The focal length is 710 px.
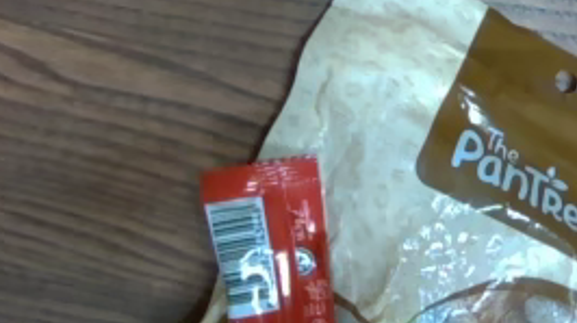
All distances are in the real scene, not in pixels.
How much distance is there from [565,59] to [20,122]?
0.170 meters

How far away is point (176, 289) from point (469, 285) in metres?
0.091

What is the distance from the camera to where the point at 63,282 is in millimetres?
233

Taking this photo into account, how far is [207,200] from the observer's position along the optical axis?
0.675ft

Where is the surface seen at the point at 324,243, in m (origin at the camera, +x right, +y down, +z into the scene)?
(0.011, 0.023, 0.206)

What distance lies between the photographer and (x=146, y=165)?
229 millimetres

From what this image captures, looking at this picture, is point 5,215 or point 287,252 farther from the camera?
point 5,215

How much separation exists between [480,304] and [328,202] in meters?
0.054

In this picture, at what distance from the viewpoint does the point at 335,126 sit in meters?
0.206

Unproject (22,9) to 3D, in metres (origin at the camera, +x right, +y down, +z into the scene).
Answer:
(-0.078, -0.046, 0.226)

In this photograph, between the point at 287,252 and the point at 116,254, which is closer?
the point at 287,252

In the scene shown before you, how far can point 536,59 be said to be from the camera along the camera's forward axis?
0.214 metres

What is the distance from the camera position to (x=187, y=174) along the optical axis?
228mm

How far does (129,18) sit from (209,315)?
92mm

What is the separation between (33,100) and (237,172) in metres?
0.069

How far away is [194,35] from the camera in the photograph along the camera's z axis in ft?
0.736

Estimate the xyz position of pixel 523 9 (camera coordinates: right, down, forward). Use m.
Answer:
(0.076, -0.049, 0.218)

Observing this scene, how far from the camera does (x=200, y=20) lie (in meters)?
0.224

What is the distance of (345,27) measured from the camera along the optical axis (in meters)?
0.210

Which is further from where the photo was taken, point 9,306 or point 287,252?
point 9,306

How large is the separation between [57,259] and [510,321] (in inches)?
5.45
